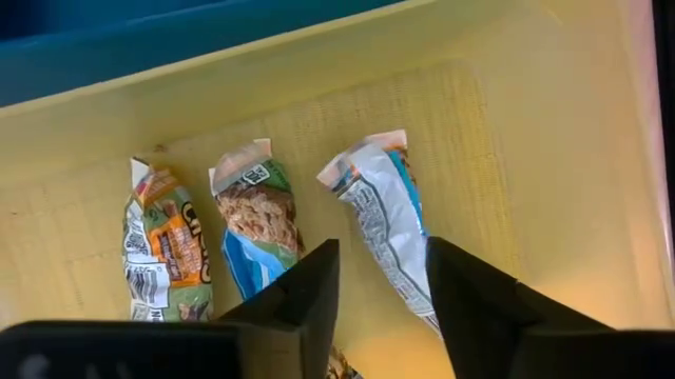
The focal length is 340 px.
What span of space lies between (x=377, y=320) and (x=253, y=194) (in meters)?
0.101

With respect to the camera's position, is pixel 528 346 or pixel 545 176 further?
pixel 545 176

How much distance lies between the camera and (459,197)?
19.1 centimetres

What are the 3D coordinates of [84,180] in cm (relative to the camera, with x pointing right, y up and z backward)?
(-11.9, 0.6, -15.7)

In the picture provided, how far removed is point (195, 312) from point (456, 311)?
0.371 feet

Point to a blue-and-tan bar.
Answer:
[253,226]

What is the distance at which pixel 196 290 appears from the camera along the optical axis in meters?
0.144

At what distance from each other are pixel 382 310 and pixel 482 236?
7.0cm

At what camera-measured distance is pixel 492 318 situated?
6.1cm

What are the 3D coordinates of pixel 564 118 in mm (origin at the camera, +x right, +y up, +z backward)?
(128, 43, -193)

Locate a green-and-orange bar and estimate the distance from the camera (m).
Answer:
(158, 247), 0.136 m

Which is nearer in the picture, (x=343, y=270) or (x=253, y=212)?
(x=253, y=212)

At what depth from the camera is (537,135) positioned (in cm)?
19.0

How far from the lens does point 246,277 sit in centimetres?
14.5

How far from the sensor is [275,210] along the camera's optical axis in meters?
0.145

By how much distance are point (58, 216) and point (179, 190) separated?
6.4 centimetres

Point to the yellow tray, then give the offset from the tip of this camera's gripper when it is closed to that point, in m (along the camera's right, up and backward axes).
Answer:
[548, 137], offset (0.108, 0.051, -0.082)

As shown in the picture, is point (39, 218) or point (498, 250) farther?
point (498, 250)

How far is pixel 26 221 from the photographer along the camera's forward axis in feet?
0.507

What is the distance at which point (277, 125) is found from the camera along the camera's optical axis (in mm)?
168
